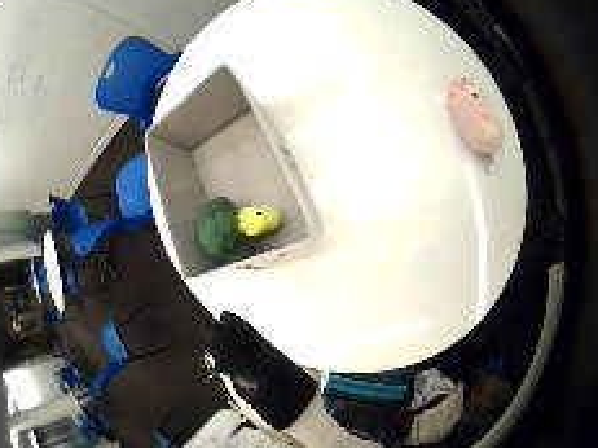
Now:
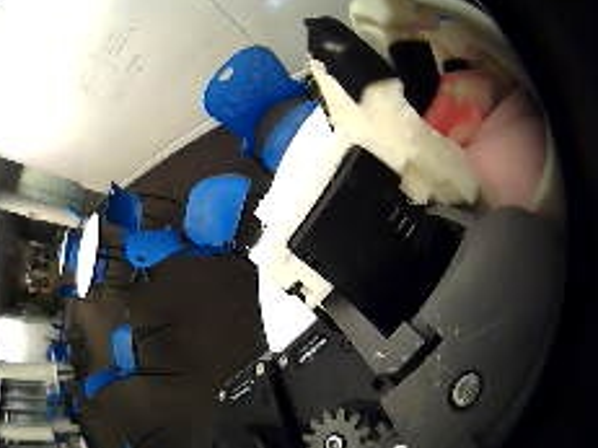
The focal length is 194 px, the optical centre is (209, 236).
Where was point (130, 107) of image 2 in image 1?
[48, 122]
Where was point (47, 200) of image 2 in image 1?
[5, 240]
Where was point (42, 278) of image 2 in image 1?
[29, 319]
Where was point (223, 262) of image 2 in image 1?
hidden
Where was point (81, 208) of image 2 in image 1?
[38, 234]
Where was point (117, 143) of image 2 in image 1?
[48, 160]
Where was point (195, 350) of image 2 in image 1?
[175, 320]
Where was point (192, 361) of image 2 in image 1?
[176, 331]
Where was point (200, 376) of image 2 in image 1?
[183, 342]
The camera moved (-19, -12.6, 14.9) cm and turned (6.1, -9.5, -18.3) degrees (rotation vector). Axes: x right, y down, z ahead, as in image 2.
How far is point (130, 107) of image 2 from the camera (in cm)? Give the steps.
Same point in image 1: (48, 122)
Lens distortion: too large to triangulate
Depth by eye ≈ 185.7 cm
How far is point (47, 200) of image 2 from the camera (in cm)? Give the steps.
Same point in image 1: (5, 240)
Lens distortion: too large to triangulate
Depth by eye ≈ 430.9 cm
